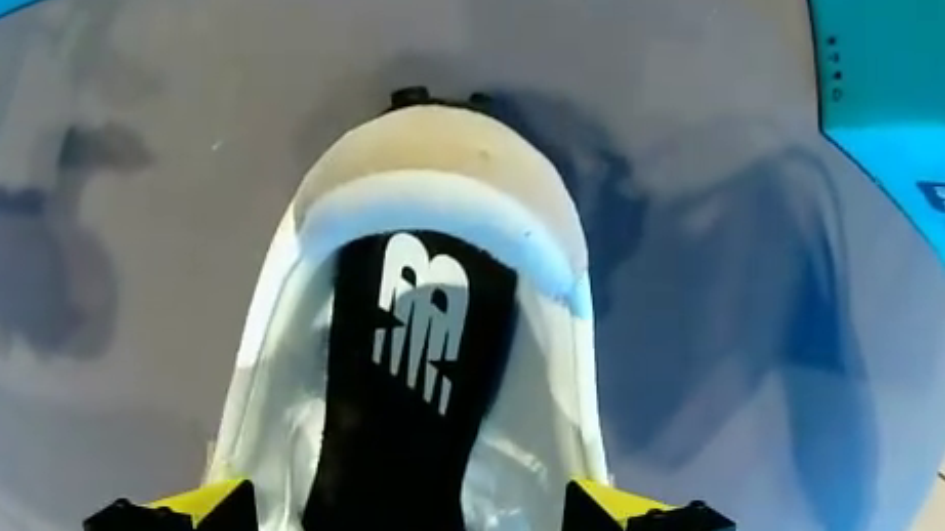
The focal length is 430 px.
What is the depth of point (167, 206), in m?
0.171
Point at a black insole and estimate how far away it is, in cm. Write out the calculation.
Location: (394, 419)
Opposite edges: (324, 421), (474, 440)
Apparent span = √((474 - 324)² + (440 - 421)²) = 151 px
Actual span ≈ 5.2 cm
Distance = focal length · actual span / apparent span = 430 · 5.2 / 151 = 14.8 cm
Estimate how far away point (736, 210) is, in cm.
16.8
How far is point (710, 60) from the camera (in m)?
0.148
